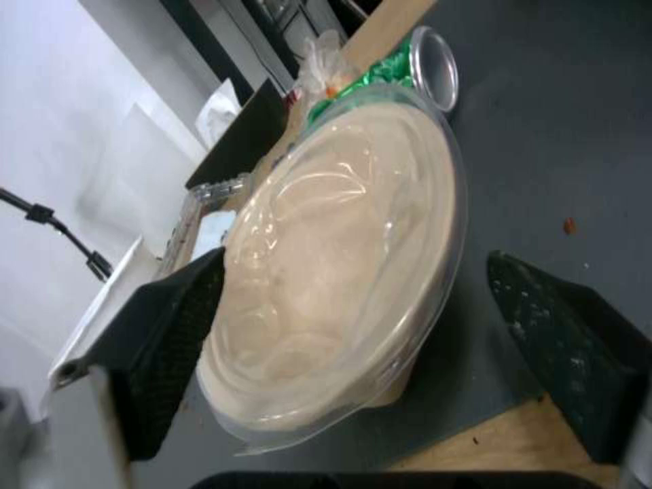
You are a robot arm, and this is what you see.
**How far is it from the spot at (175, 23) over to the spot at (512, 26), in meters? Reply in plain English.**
The spot at (175, 23) and the spot at (512, 26) are 0.876 meters apart.

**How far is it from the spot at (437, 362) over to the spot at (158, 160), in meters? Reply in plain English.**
The spot at (437, 362) and the spot at (158, 160) are 0.767 meters apart.

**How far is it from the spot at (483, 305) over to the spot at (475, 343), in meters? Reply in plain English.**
The spot at (483, 305) and the spot at (475, 343) are 0.016 meters apart.

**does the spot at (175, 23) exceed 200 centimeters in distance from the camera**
no

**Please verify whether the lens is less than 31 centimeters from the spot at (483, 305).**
yes

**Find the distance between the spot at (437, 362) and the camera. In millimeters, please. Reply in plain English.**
Relative to the camera, the spot at (437, 362) sits at a depth of 165 millimeters.

